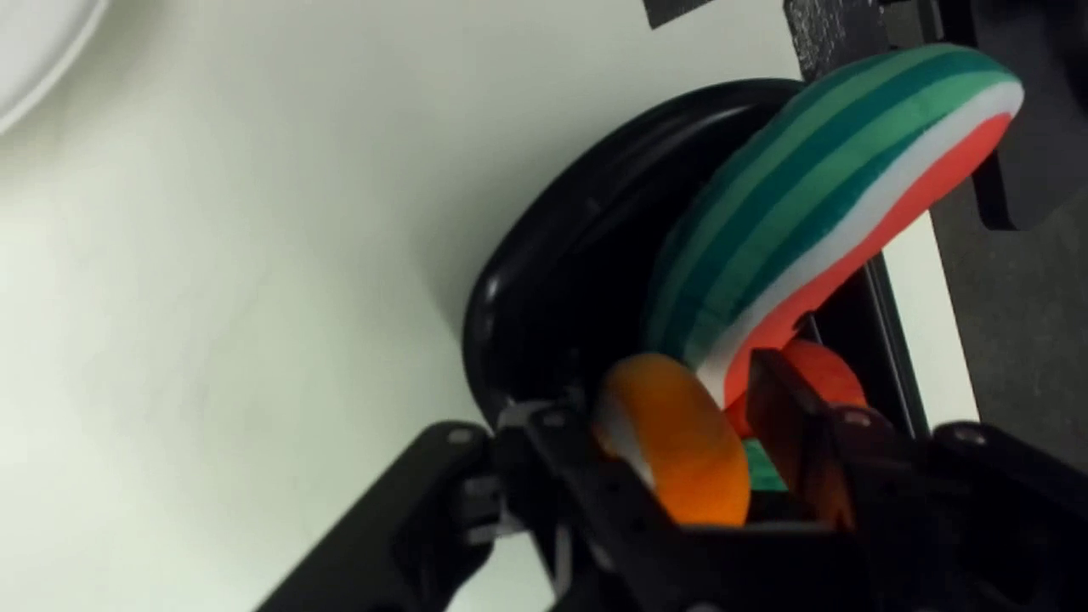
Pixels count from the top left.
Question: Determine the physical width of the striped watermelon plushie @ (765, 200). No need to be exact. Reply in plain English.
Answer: 44 millimeters

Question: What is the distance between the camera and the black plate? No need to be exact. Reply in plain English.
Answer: It's roughly 161 millimeters from the lens.

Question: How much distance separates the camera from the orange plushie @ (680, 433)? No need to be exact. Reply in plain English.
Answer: It's roughly 152 millimeters from the lens.

